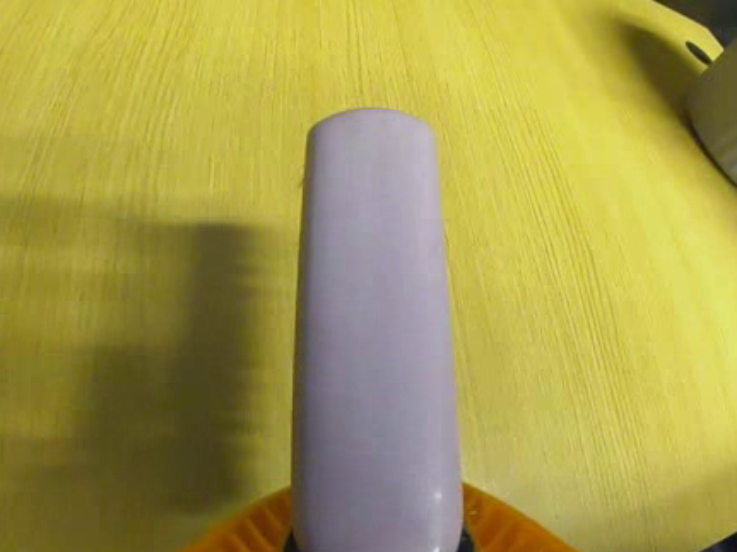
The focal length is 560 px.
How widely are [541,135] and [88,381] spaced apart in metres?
0.312

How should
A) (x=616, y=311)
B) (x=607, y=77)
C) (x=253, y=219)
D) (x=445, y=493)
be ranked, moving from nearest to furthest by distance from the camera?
(x=445, y=493), (x=253, y=219), (x=616, y=311), (x=607, y=77)

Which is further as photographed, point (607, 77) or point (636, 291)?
point (607, 77)

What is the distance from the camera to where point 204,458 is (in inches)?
7.33

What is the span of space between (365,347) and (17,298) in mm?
154

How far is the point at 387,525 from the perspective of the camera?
3.87 inches

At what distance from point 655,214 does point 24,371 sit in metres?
0.393

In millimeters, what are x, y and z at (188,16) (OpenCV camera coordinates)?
(-108, -174, 279)

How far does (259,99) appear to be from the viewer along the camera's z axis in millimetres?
269

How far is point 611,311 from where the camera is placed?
0.965ft

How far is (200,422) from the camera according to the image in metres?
0.192

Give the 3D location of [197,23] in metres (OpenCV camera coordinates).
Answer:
(-0.102, -0.168, 0.279)

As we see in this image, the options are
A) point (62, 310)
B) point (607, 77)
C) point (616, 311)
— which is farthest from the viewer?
point (607, 77)

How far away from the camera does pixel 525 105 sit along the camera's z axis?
1.155 feet

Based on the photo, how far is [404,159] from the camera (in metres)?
0.136

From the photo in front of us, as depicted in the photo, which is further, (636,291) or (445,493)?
(636,291)

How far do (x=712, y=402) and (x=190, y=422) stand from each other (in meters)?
0.307

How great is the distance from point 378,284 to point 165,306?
0.397ft

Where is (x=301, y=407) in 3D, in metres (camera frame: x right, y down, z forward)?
(-0.014, 0.032, 0.113)

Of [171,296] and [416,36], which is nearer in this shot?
[171,296]

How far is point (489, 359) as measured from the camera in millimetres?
251

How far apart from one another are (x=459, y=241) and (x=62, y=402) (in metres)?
0.202

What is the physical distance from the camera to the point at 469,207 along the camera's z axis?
0.948 ft
